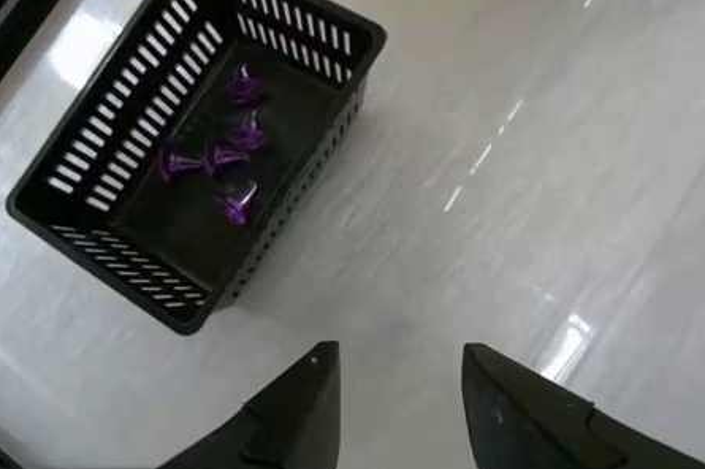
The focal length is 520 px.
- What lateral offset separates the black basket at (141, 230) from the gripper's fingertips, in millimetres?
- 125 mm left
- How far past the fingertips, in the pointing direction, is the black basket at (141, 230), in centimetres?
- roughly 16.9 cm
